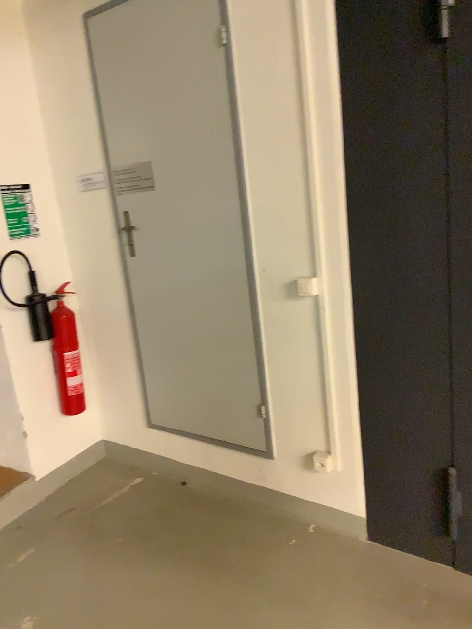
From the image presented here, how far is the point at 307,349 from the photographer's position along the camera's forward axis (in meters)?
2.22

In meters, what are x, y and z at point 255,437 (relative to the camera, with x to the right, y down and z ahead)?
(0.10, 0.62, 2.49)

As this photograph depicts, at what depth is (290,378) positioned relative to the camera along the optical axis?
2.31 meters

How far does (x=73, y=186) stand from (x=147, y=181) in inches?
23.7

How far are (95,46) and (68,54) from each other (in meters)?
0.24

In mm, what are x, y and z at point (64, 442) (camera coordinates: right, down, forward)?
(-998, 787, 3051)

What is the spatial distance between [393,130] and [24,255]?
6.47 feet

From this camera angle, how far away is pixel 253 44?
79.8 inches

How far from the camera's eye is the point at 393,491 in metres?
2.14

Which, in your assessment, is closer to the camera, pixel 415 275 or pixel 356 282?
pixel 415 275

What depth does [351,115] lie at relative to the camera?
1.88m

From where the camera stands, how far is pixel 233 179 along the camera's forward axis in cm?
221

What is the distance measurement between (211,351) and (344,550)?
3.44 feet

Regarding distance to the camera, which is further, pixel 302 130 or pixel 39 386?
pixel 39 386

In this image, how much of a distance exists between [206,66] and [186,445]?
6.14 ft

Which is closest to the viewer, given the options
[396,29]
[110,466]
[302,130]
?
[396,29]

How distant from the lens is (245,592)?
6.78ft

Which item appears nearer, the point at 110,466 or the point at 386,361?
the point at 386,361

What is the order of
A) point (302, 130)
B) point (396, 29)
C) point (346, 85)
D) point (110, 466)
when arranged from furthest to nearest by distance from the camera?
point (110, 466) > point (302, 130) > point (346, 85) > point (396, 29)

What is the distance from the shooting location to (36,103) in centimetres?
282

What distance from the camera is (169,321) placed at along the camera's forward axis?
2.65 m

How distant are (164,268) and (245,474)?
111 centimetres

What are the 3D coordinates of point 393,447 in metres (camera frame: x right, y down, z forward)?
(0.63, 0.56, 2.09)
